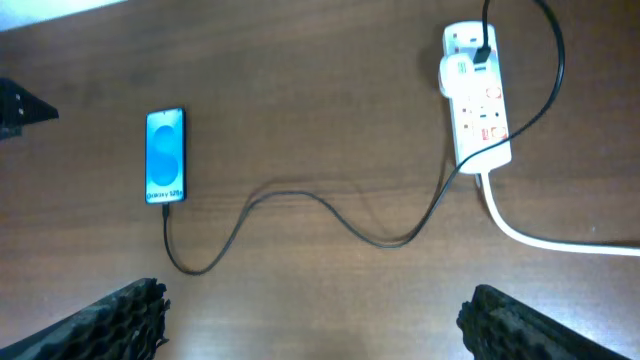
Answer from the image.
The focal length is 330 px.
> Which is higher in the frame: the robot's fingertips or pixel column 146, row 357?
In the frame, the robot's fingertips appear higher than pixel column 146, row 357.
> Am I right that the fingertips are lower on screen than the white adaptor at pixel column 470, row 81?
Yes.
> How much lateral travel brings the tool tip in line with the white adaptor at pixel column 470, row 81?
To line the gripper up with the white adaptor at pixel column 470, row 81, it needs to move 7.5 inches right.
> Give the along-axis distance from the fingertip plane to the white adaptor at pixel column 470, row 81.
The approach depth from the fingertips to the white adaptor at pixel column 470, row 81 is about 13.8 inches.
